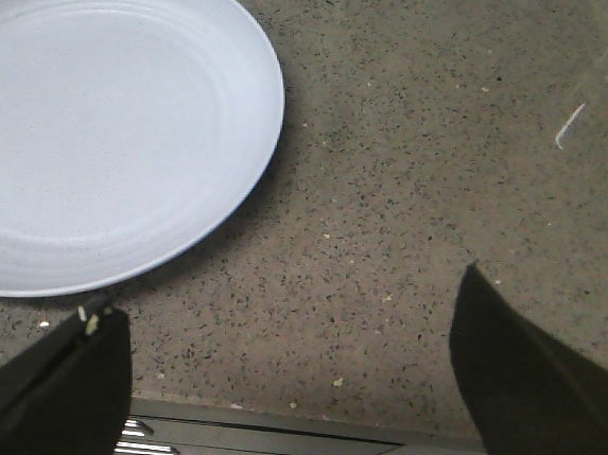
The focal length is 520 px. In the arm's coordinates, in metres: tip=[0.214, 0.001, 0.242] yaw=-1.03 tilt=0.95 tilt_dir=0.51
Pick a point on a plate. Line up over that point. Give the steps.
Plate: pixel (114, 93)
Spot straight below the gripper: (278, 432)
Offset right in the image ≈ -0.095 m
Offset up in the image ≈ 0.183 m
Image right, in the arm's axes = (cos(yaw), sin(yaw)) = (cos(-1.03), sin(-1.03)) = (0.515, -0.857)
Image up, in the arm's axes = (-sin(yaw), cos(yaw)) = (0.857, 0.515)
Move = offset right · image right + offset up · image up = -0.095 · (0.515, -0.857) + 0.183 · (0.857, 0.515) = (0.108, 0.176) m
Goal = tip + move = (0.214, 0.001) + (0.108, 0.176) = (0.322, 0.177) m
Distance to move = √(0.108² + 0.176²) = 0.206 m
Already lined up (within 0.02 m)? 0.206 ≥ 0.02, so no
